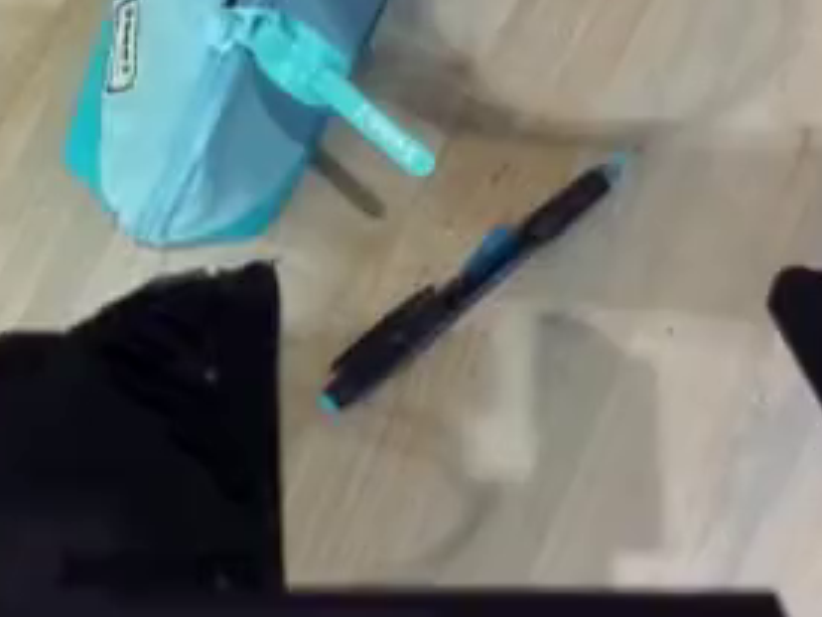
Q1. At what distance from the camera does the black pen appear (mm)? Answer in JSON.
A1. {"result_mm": 376}

